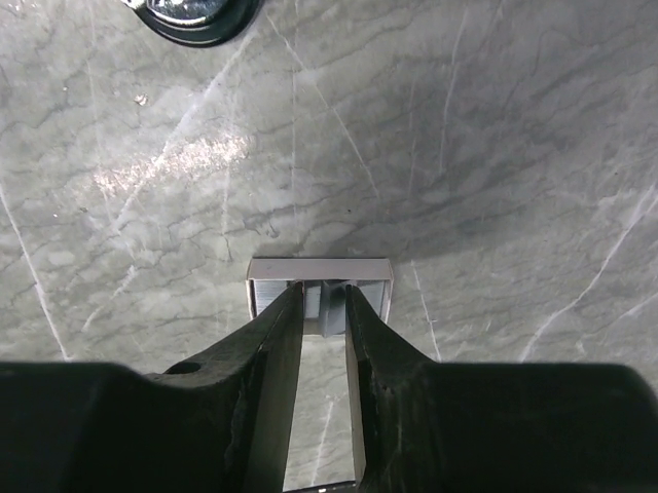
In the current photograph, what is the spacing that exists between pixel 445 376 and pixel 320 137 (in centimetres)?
11.0

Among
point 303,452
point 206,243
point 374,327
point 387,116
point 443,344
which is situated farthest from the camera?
point 303,452

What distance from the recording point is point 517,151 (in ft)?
0.45

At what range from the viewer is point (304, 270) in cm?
15.1

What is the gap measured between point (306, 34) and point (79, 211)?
0.327 ft

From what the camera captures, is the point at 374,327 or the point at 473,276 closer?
the point at 374,327

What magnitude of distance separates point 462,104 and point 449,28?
0.075 feet

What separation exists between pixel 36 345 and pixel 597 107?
242 millimetres

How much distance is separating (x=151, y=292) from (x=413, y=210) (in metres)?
0.11

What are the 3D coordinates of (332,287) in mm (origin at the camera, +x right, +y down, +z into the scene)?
(-1, 16, 150)

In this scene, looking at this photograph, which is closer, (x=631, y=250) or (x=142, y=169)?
(x=142, y=169)

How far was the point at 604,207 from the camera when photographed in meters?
0.15

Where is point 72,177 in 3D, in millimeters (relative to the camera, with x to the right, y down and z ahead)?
(-89, -23, 135)

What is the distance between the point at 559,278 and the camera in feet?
0.56

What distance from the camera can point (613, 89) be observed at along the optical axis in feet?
0.42

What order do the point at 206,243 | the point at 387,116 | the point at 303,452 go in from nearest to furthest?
the point at 387,116
the point at 206,243
the point at 303,452

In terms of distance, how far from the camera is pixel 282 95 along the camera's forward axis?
12.3 cm

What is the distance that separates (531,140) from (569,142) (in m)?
0.01

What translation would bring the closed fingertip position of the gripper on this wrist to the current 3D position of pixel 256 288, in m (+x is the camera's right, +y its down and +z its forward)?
(-0.024, -0.002, -0.001)

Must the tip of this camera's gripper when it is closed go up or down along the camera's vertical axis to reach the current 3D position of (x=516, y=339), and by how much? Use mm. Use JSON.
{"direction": "down", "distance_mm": 27}

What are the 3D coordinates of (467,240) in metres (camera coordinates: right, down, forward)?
(0.051, -0.001, 0.157)

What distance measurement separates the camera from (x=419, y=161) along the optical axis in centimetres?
13.8

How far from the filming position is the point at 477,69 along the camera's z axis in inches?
4.80

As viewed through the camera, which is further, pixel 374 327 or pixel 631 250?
pixel 631 250

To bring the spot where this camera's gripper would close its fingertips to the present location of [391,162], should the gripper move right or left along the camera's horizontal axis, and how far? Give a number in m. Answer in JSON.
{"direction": "right", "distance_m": 0.024}

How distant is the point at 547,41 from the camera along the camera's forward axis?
11.8 cm

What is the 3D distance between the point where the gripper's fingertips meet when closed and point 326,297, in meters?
0.004
